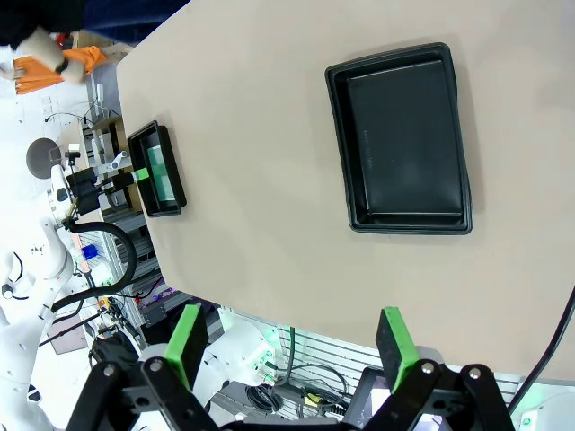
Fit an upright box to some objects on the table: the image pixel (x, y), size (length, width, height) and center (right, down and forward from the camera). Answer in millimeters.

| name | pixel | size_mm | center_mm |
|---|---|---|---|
| black plastic tray | [395, 114] | [188, 136, 31] | [121, -77, 317] |

